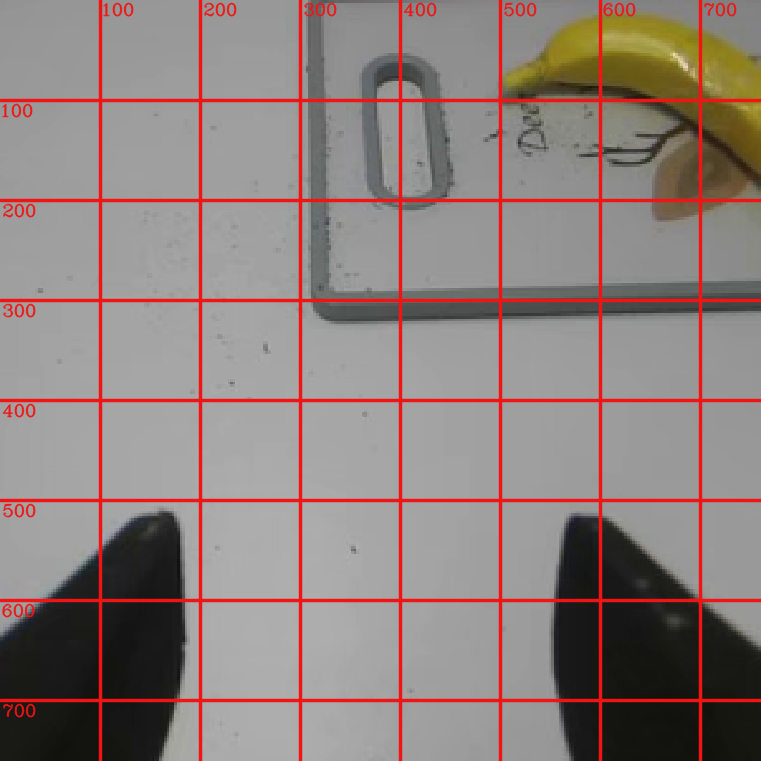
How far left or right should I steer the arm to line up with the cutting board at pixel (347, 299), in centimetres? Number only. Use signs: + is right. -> -0.6
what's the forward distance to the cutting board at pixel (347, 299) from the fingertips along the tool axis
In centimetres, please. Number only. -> 28.3
